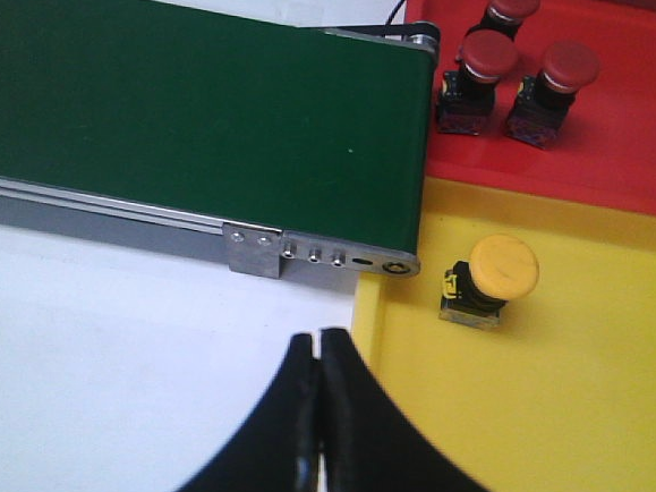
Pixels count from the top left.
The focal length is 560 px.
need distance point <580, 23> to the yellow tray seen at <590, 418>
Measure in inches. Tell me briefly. About 13.3 in apart.
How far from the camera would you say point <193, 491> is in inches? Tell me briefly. Estimated at 2.6 in.
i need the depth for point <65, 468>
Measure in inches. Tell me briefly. Roughly 12.4 in.
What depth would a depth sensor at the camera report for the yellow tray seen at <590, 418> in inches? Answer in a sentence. It's 13.8 in away.
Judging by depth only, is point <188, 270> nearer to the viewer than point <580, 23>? Yes.
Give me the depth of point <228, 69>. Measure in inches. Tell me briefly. Approximately 13.7 in.
